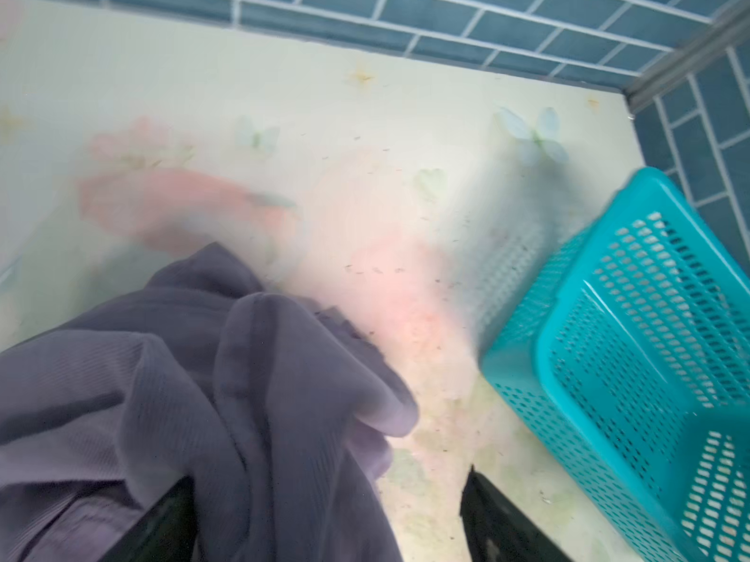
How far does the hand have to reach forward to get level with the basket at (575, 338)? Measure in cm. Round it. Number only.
25
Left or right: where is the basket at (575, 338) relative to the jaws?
right
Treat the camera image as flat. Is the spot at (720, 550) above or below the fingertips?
below
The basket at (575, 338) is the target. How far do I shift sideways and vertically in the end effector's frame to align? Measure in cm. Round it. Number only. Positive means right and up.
(28, -13)
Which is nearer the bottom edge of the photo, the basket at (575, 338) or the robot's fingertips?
the robot's fingertips
